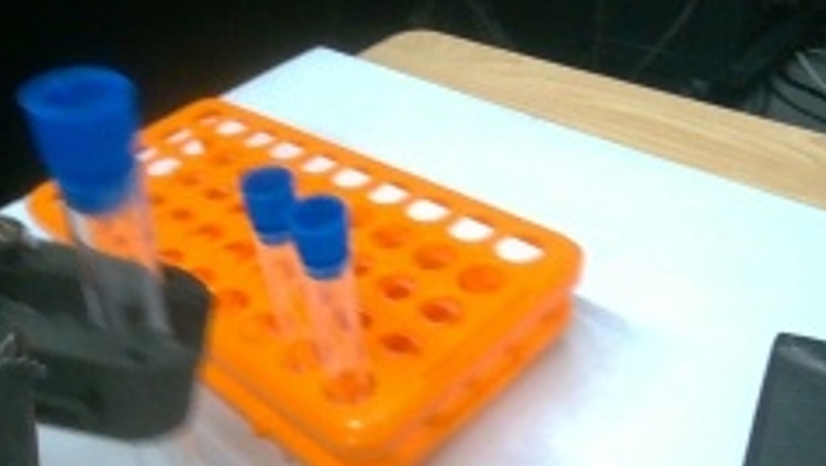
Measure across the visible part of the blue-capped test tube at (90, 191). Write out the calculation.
True size: about 4.7 cm
Opposite edges: (72, 67), (111, 327)
Size in pixels = sqrt((111 - 72)^2 + (327 - 67)^2) = 263 px
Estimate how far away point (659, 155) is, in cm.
42.8
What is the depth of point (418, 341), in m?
0.257
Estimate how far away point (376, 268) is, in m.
0.289
